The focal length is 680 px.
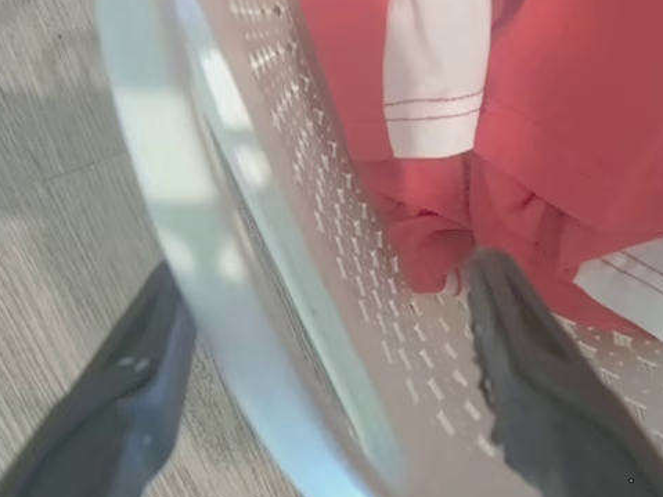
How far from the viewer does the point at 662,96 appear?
0.176 m

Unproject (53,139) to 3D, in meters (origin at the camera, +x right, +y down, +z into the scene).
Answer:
(-0.102, -0.040, 0.250)

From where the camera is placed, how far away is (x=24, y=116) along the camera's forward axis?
24.6cm

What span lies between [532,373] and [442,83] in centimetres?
13.3

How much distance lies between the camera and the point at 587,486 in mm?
67

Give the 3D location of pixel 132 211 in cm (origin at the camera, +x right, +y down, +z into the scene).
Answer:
(-7.5, -1.5, 26.1)

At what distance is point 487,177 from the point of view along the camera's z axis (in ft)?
0.670

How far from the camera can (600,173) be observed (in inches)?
7.47

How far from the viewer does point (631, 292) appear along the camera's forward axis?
0.673ft

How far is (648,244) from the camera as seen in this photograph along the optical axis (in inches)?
7.80

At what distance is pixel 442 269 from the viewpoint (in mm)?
222

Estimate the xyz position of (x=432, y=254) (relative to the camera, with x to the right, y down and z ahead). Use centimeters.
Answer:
(3.3, 0.2, 22.1)

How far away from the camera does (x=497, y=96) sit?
19.2 cm
